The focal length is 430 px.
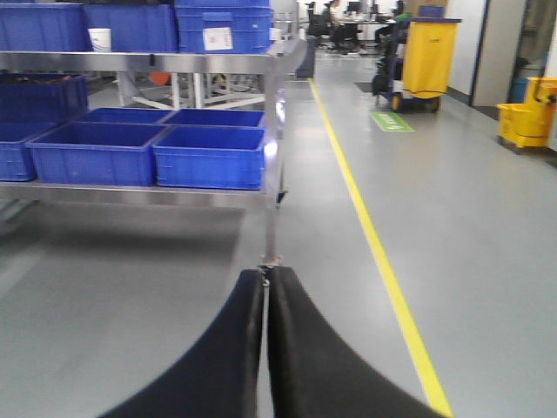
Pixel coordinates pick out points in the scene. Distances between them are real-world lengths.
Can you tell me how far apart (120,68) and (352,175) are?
182.7 cm

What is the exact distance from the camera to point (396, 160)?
3.143 metres

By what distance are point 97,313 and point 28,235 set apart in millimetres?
749

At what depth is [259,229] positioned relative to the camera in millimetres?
2183

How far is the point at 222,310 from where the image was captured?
92 millimetres

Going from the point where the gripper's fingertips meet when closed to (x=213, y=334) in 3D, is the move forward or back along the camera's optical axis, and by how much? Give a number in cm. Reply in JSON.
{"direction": "back", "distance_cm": 3.6}

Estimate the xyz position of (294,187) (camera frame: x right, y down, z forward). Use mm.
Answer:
(150, -9, 2652)

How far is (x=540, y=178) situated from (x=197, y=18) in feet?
8.232

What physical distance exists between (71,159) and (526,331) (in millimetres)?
1774

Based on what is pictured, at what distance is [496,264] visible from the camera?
192.0 cm

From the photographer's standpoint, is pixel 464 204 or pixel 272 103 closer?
pixel 272 103

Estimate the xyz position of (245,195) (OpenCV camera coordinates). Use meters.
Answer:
(-0.090, 0.023, 1.585)

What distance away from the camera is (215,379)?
6.7 centimetres

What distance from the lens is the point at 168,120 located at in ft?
6.621

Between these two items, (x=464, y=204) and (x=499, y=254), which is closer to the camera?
(x=499, y=254)

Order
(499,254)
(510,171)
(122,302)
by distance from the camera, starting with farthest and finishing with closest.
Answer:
(510,171), (499,254), (122,302)

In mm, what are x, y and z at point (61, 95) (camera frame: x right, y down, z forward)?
(-933, -419, 1939)

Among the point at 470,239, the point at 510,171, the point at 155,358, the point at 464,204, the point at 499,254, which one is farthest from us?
the point at 510,171

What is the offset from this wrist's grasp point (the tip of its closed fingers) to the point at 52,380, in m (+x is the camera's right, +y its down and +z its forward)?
(-0.647, 0.538, 1.170)

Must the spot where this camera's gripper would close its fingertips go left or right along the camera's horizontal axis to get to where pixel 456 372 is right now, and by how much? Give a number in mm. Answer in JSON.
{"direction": "right", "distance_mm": 575}

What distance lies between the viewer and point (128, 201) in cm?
163.3

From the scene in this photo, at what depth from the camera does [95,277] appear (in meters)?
1.772

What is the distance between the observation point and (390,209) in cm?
240.7

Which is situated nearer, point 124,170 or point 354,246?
point 124,170

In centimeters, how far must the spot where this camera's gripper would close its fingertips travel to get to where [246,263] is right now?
180.7

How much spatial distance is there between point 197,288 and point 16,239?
95.7 centimetres

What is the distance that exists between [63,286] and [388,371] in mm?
1250
